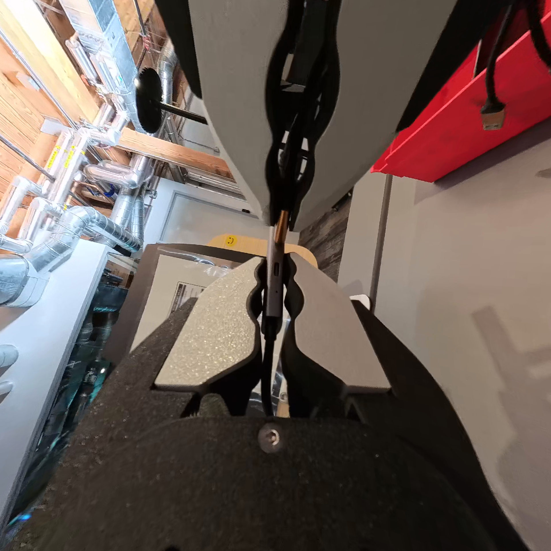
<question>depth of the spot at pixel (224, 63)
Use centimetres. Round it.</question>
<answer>7 centimetres</answer>
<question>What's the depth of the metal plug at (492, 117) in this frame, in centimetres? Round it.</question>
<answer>21 centimetres</answer>
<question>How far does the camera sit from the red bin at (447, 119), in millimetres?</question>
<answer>252 millimetres</answer>
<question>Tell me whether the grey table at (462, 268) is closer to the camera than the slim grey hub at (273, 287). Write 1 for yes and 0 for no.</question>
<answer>0</answer>
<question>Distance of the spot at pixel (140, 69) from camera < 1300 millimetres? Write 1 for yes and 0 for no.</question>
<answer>0</answer>
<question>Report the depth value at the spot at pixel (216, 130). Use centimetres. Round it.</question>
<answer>8 centimetres</answer>
